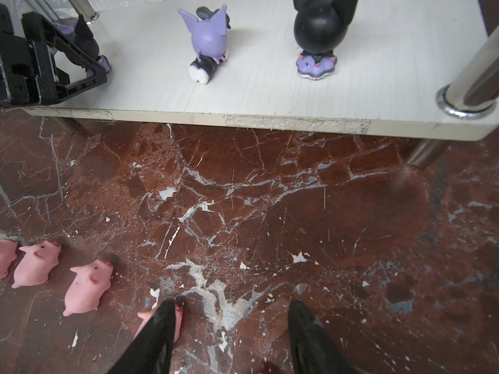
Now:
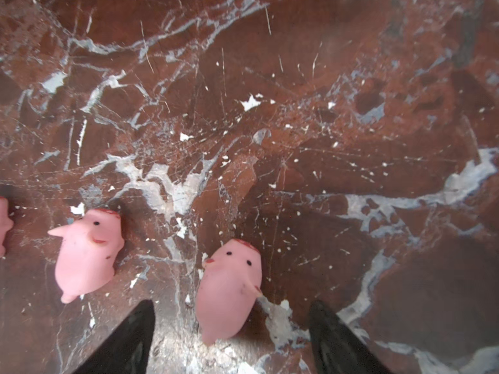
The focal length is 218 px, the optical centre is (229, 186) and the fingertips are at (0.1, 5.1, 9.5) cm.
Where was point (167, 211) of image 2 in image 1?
[216, 323]
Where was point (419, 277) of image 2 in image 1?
out of view
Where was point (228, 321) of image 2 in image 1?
out of view
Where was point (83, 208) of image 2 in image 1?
[158, 294]
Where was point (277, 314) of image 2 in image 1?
out of view
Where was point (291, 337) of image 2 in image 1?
out of view
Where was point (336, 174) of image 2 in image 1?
[361, 349]
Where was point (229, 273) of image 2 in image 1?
out of view
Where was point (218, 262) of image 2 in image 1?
out of view
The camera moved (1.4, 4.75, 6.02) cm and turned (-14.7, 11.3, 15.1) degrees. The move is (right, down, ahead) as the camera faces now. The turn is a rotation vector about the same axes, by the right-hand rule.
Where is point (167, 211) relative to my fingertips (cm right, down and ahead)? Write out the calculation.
In image 1: (216, 323)
Lens distortion: small, but non-square pixels can throw off triangulation
Depth ≈ 14.5 cm
Right of the camera = (x − centre x) × depth / focal length = (167 − 229) × 14.5 / 218 = -4.1 cm
Down from the camera = (y − centre y) × depth / focal length = (211 − 186) × 14.5 / 218 = 1.7 cm
Offset = (right, down, depth) − fingertips = (-4.1, 1.7, 14.5) − (0.1, 5.1, 9.5) = (-4.2, -3.4, 5.0) cm
Would closing now pinch that exact spot? no
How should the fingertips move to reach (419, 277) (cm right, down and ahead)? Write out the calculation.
In image 1: out of view, so can't triangulate
Depth ≈ 12.1 cm
Right of the camera ≈ 10.6 cm
Down from the camera ≈ 4.7 cm
Offset = (right, down, depth) − fingertips = (10.6, 4.7, 12.1) − (0.1, 5.1, 9.5) = (10.5, -0.4, 2.6) cm
Would closing now pinch that exact spot? no
